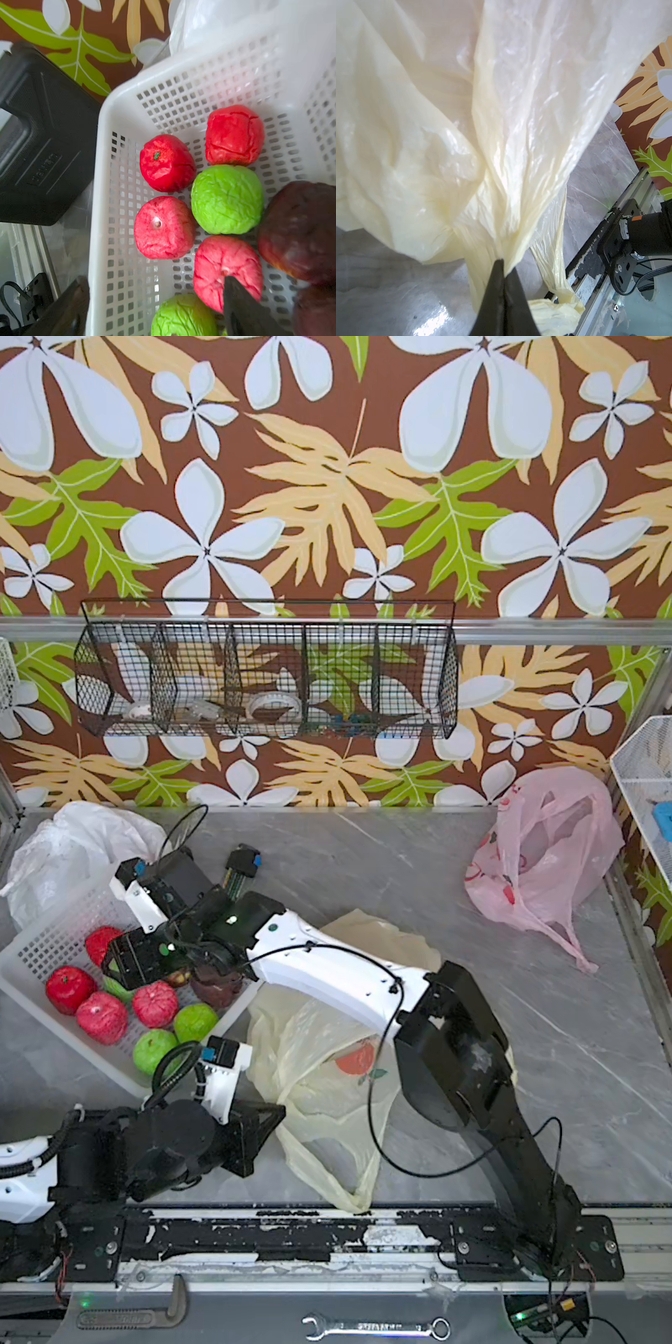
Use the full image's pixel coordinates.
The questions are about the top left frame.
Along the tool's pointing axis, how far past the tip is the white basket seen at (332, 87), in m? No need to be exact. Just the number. 0.13
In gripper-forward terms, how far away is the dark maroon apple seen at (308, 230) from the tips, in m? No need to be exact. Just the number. 0.06
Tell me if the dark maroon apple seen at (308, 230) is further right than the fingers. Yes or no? Yes
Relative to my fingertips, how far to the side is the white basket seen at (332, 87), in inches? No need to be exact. 6 to the right
